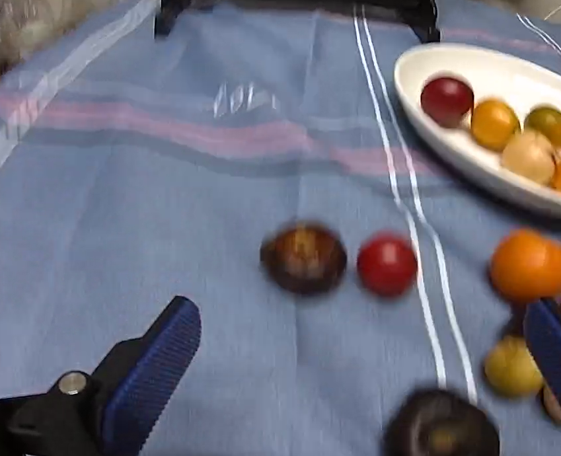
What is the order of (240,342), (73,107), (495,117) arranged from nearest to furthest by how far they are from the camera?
(240,342)
(495,117)
(73,107)

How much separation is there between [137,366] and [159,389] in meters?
0.011

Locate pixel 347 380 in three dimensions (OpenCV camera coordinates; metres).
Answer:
(0.026, 0.066, 0.166)

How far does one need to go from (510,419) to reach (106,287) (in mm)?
200

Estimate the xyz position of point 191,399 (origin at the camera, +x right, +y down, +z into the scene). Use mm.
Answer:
(-39, 71, 156)

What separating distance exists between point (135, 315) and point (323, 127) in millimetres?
194

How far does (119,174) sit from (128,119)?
65 mm

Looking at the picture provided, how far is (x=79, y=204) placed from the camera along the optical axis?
0.227 meters

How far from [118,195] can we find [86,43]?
265 millimetres

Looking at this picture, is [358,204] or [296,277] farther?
[358,204]

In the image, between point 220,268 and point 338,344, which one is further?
point 220,268

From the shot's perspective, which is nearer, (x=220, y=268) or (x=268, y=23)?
(x=220, y=268)

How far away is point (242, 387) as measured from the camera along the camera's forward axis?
16.1 cm

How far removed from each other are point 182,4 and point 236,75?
0.218 meters

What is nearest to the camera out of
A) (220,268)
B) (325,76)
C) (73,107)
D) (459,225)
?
(220,268)

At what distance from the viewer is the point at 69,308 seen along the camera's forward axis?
181 mm

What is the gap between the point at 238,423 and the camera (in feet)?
0.491

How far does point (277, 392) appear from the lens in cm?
16.0

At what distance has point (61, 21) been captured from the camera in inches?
44.07

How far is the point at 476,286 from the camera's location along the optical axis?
20.0 centimetres

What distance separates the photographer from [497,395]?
15.5 centimetres

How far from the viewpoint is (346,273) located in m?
0.208

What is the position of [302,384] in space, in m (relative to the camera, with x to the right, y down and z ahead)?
(0.007, 0.066, 0.163)
